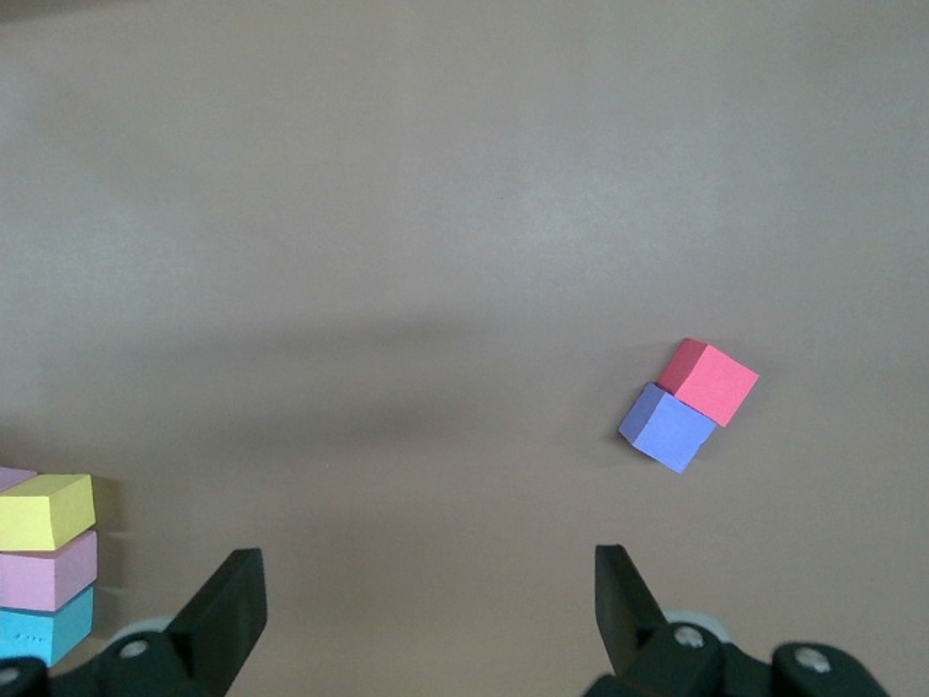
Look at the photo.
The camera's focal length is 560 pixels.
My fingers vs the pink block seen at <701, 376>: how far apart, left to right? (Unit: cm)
That's 23.8 centimeters to the right.
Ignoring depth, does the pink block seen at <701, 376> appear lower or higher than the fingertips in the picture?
The pink block seen at <701, 376> is higher in the picture.
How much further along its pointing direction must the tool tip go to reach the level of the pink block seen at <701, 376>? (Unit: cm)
Around 37.1 centimeters forward.
